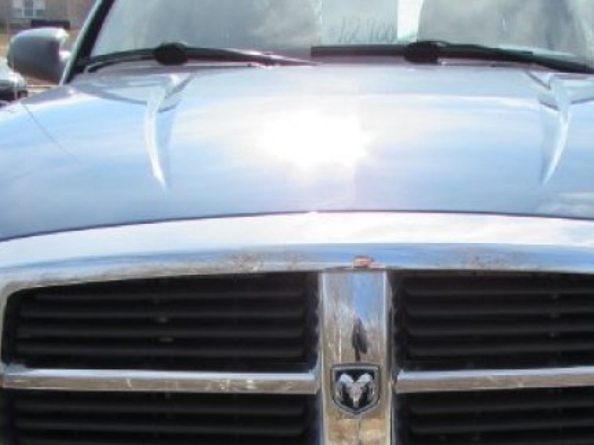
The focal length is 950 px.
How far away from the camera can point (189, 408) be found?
1.53 m

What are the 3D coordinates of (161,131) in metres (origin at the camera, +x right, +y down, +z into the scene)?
(-0.25, -0.17, 1.87)

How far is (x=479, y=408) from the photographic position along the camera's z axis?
1.48 meters

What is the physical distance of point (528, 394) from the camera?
1497mm

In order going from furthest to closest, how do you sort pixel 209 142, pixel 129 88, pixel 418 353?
pixel 129 88 > pixel 209 142 > pixel 418 353

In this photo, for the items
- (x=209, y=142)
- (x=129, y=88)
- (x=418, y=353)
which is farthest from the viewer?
(x=129, y=88)

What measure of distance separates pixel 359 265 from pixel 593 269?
360 millimetres

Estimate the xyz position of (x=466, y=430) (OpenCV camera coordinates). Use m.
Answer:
(0.27, 0.33, 1.48)

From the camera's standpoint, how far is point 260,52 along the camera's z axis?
2.62m

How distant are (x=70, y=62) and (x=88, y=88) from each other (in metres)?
0.55

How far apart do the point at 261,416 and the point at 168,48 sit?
4.67 ft

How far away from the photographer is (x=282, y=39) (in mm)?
2723

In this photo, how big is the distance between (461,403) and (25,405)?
2.31 feet

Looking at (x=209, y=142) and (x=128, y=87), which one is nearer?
(x=209, y=142)

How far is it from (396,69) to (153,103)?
2.10 feet

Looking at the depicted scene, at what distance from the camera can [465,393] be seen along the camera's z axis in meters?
1.49

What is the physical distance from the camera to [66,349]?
1.54m

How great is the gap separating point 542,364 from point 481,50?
1285 mm

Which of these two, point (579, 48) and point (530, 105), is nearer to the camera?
point (530, 105)

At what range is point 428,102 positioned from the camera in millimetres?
1976

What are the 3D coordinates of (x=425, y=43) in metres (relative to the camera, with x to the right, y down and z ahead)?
(0.35, -0.47, 2.58)

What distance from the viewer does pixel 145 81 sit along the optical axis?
243 centimetres
